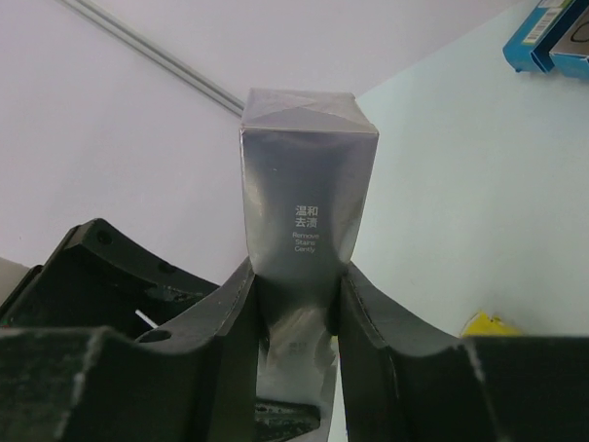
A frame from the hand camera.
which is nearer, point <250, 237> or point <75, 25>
point <250, 237>
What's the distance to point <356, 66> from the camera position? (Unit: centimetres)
about 76.6 cm
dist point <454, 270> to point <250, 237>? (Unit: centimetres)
about 39.2 cm
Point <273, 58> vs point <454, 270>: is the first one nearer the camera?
no
